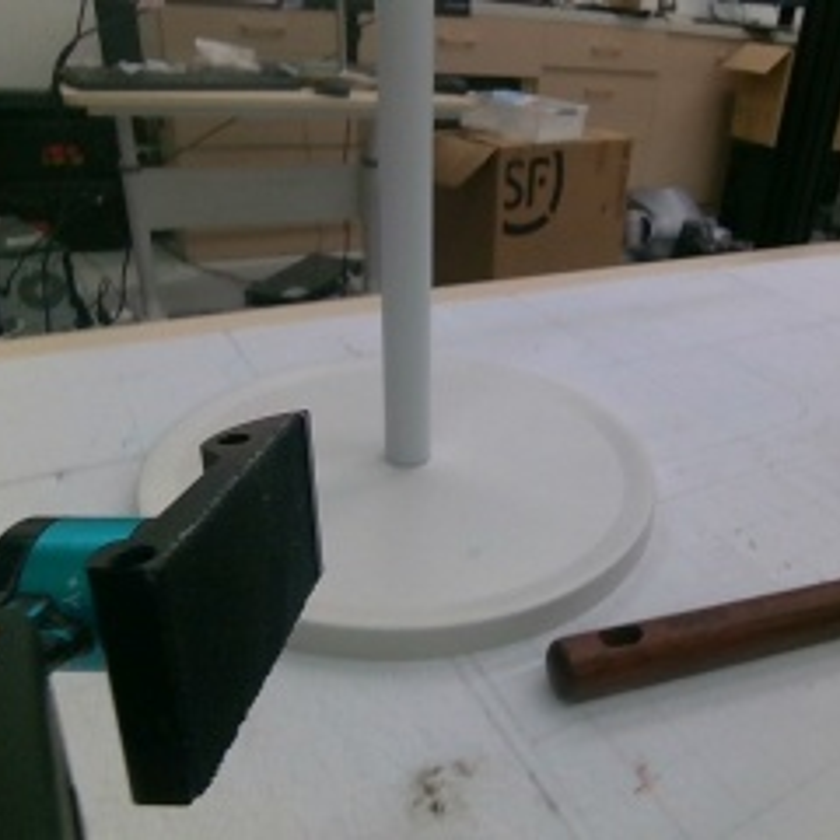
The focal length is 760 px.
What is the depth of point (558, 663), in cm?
22.7
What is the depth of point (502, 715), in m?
0.22
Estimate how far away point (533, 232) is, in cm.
200.1
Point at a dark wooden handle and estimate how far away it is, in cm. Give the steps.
Location: (635, 656)
Edges: (714, 608), (727, 662)
Size in the image = √((727 − 714)² + (662 − 608)²) = 56 px
Physical size ≈ 1.7 cm
Depth = focal length × physical size ÷ size in the image = 760 × 1.7 ÷ 56 = 23.1 cm
